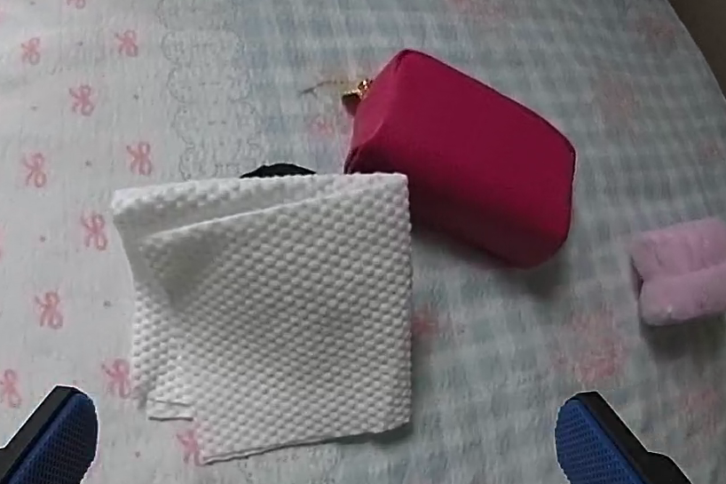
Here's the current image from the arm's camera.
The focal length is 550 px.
Q1. Which side of the image should the red pouch move toward to become horizontally centred?
A1. left

Q2. Which direction on screen, down or up, brings the red pouch to the white napkin seen at <272, 329>?
A2. down

Q3. Which is it in the photo: is the red pouch to the left or to the right of the white napkin seen at <272, 329>?
A3. right

